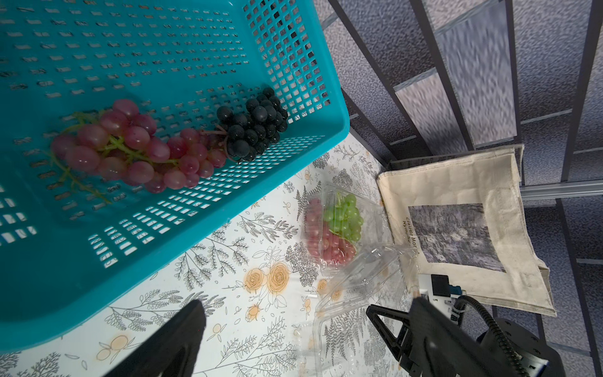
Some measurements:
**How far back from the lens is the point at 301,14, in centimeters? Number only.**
27.9

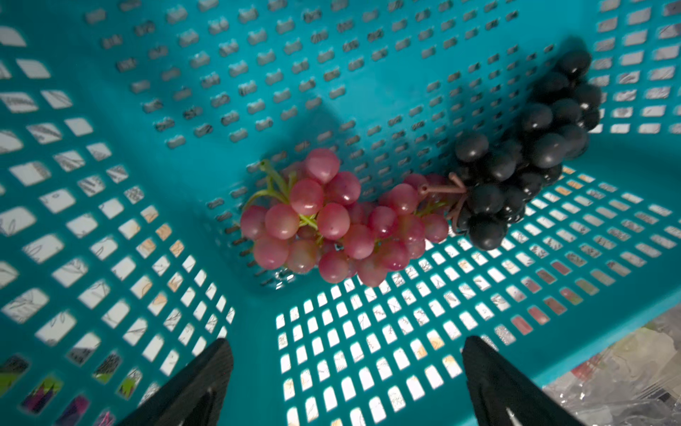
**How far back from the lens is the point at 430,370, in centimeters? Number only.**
12.3

